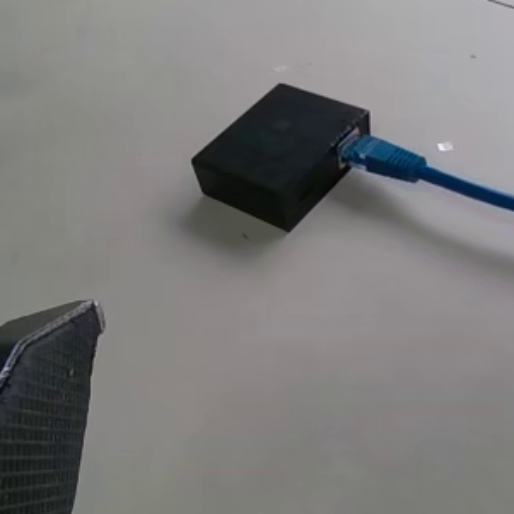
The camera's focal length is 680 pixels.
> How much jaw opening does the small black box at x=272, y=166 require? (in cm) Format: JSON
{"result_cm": 5.8}
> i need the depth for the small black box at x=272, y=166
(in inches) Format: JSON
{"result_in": 9.8}
